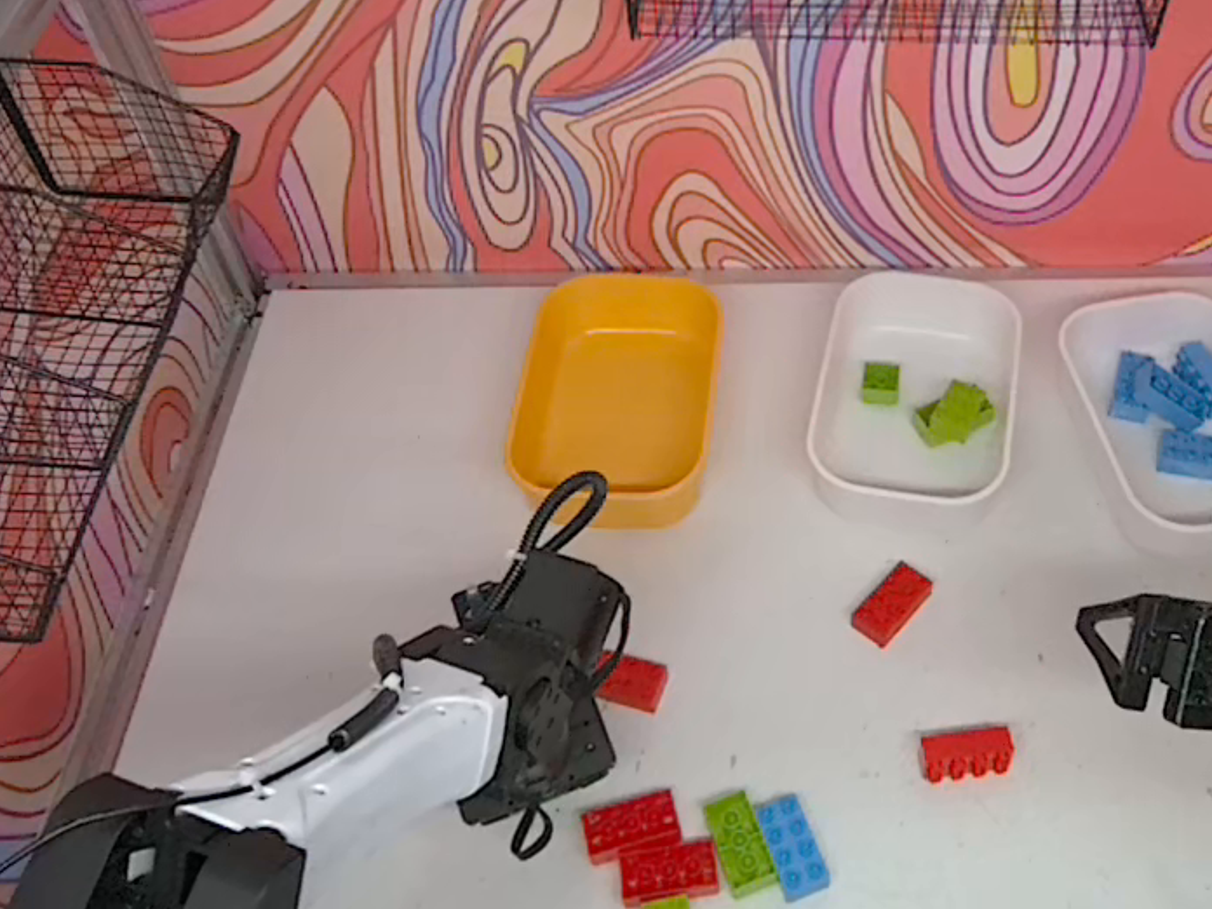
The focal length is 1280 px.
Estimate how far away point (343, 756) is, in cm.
53.5
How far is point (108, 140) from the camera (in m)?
1.000
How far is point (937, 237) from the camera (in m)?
1.267
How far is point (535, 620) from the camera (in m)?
0.737
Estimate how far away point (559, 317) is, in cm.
114.2
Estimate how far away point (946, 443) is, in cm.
109.2
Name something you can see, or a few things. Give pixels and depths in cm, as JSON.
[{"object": "blue lego brick", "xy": [1191, 457], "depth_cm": 108.5}, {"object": "blue lego brick", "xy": [1139, 387], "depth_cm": 111.4}, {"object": "small green lego brick", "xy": [965, 410], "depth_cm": 108.9}, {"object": "blue lego brick", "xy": [1188, 397], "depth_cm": 111.6}, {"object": "red lego brick on side", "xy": [944, 754], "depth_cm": 90.0}, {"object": "red lego brick", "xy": [883, 617], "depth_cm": 99.0}]
